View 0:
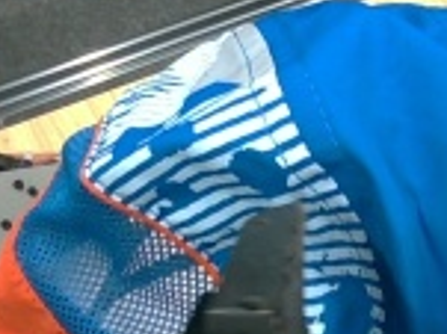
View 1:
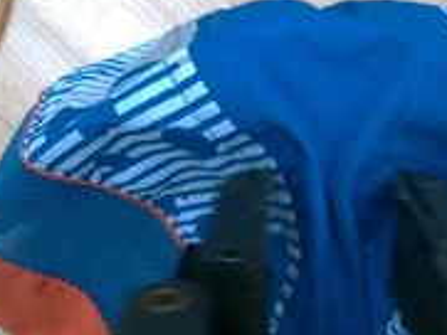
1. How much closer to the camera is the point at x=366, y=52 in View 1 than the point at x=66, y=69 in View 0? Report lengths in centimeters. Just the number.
128.9
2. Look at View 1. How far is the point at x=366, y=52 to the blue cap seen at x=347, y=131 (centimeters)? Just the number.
2.0
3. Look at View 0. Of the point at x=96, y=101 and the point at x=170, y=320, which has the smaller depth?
point at x=170, y=320
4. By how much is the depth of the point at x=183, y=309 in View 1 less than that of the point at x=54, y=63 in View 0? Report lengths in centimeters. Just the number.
135.7
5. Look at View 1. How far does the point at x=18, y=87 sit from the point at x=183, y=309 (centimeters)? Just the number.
16.8
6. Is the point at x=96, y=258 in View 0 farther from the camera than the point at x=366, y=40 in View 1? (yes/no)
yes
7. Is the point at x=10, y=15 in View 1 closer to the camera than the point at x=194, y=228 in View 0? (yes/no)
no
